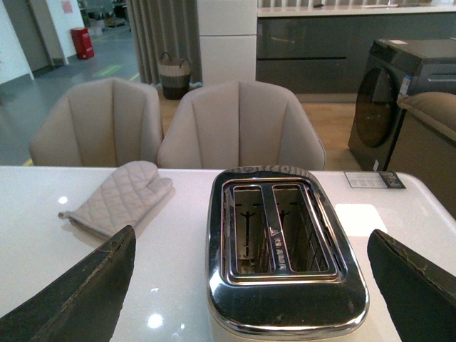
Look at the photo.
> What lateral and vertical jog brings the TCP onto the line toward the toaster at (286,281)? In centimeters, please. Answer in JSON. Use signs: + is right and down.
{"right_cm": 4.5, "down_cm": 14.4}
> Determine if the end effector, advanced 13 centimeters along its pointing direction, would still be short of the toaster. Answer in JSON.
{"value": false}
